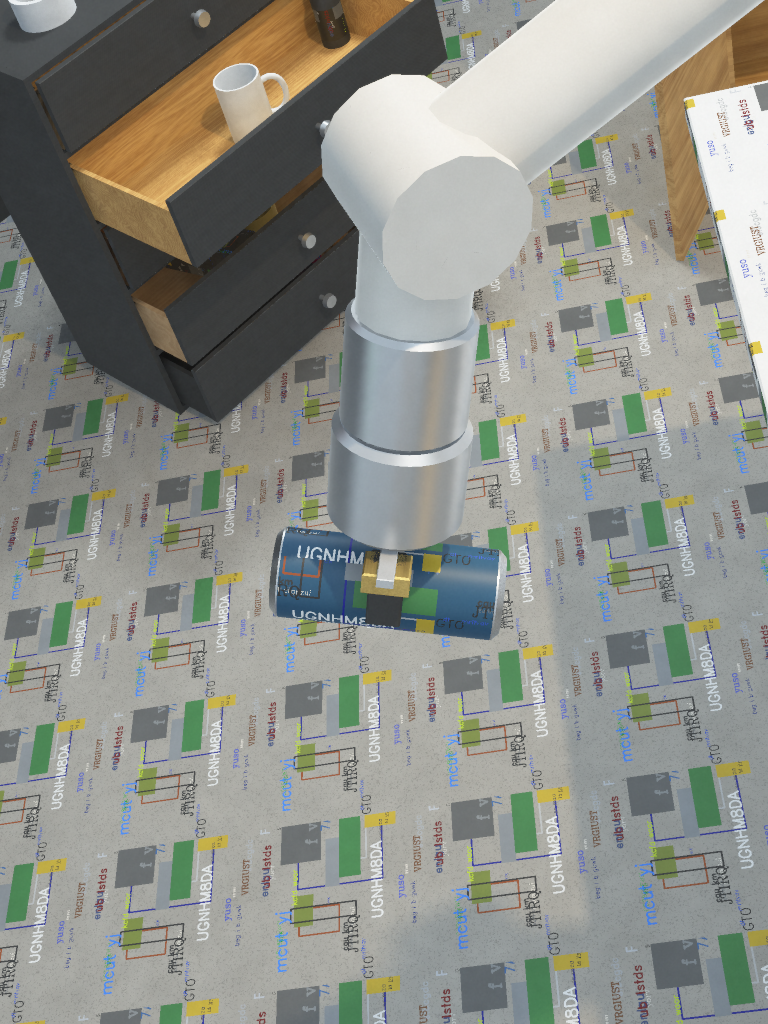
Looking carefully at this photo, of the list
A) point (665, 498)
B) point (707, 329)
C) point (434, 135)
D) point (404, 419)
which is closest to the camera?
point (434, 135)

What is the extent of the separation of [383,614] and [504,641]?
4.717 ft

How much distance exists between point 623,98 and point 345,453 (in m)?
0.231

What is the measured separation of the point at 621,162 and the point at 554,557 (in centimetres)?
97.7

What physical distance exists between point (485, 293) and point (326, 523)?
0.577 metres

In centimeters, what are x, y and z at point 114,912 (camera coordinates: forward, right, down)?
(213.9, -37.3, 55.4)

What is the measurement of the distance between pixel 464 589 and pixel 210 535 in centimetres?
173.2

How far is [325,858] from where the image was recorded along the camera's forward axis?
2117 mm

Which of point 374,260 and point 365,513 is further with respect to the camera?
point 365,513

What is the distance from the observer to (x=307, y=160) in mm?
2422

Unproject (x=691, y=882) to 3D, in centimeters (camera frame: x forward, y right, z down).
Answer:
(196.7, 39.1, 47.2)

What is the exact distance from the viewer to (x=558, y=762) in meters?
2.130

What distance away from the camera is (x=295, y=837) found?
215.0cm

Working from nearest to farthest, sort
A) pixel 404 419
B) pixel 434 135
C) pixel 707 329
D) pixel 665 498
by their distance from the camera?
pixel 434 135 < pixel 404 419 < pixel 665 498 < pixel 707 329

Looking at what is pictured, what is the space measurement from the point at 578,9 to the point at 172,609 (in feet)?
6.125

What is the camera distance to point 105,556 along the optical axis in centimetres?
260.1

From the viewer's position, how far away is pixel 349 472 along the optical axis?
2.706 ft

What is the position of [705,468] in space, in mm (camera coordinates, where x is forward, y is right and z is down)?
(2417, 503, -68)

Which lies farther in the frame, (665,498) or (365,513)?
(665,498)

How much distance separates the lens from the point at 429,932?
2.007m

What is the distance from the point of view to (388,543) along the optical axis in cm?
83.9

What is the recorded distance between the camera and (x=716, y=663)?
217.5cm
